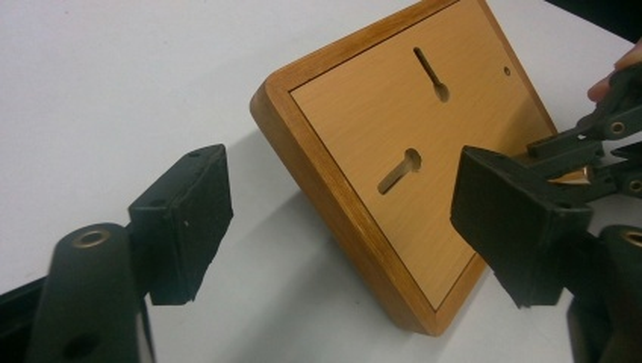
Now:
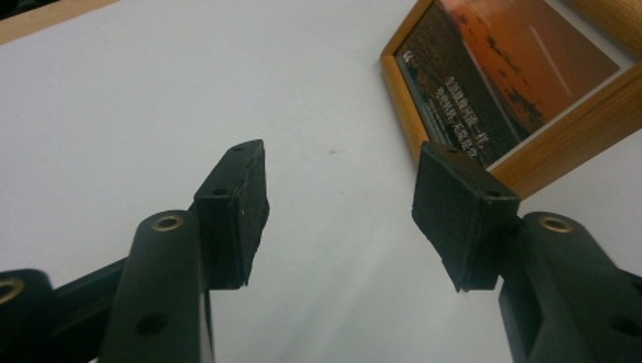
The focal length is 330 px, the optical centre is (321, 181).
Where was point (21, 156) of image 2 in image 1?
out of view
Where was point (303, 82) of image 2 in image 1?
hidden
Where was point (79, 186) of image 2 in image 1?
out of view
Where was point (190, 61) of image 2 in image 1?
[179, 55]
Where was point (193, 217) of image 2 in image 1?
on the gripper
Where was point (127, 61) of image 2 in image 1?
[95, 41]
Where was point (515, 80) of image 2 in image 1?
moved
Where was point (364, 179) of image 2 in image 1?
hidden
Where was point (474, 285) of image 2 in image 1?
on the gripper
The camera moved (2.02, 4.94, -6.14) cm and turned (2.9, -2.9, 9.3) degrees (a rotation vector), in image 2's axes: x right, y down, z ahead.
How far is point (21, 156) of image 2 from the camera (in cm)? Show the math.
In image 1: out of view, so can't triangulate
Estimated depth ≈ 21.5 cm
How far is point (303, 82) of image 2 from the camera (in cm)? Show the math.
In image 1: hidden, so can't triangulate
Estimated depth ≈ 28.3 cm
